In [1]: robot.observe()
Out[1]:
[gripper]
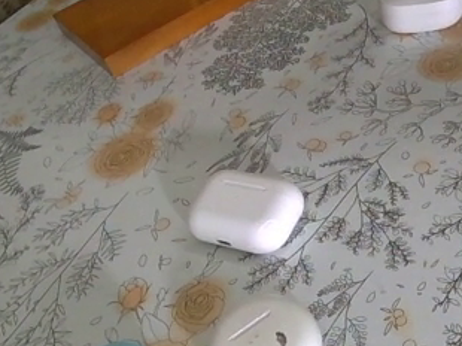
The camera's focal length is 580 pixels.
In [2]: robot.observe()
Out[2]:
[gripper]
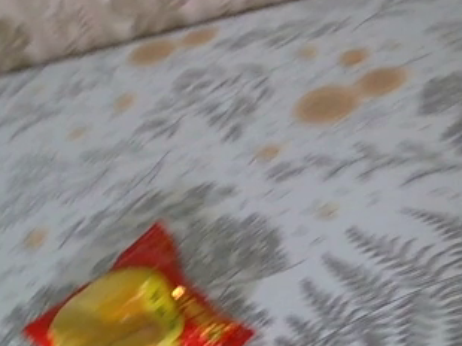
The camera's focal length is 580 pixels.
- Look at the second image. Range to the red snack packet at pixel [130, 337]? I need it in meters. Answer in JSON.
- {"result_m": 0.257}
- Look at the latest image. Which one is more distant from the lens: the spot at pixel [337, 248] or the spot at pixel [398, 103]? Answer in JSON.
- {"result": "spot at pixel [398, 103]"}
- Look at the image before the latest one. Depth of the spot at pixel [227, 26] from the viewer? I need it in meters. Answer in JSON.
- {"result_m": 0.484}
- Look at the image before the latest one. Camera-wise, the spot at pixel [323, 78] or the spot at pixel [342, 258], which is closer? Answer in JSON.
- {"result": "spot at pixel [342, 258]"}
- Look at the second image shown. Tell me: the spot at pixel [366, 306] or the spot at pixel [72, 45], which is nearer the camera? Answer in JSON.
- {"result": "spot at pixel [366, 306]"}
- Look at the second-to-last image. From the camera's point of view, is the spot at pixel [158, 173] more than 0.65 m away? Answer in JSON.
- {"result": false}
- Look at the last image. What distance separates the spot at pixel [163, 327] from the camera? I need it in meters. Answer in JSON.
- {"result_m": 0.256}
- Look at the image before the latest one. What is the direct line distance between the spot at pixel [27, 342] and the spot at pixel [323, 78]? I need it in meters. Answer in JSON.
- {"result_m": 0.240}
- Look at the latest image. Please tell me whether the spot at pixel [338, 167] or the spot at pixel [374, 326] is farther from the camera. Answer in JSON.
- {"result": "spot at pixel [338, 167]"}
